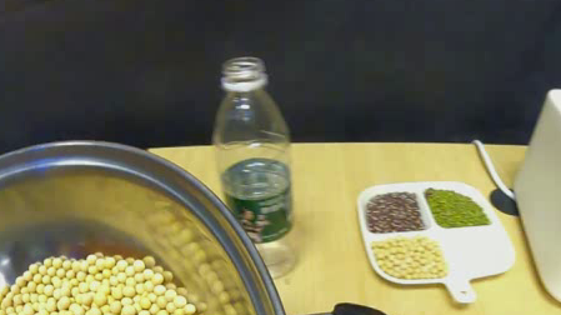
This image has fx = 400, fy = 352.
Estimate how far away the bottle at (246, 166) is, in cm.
29.4
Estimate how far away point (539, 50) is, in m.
0.512
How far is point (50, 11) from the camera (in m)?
0.396
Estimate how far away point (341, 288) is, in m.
0.360
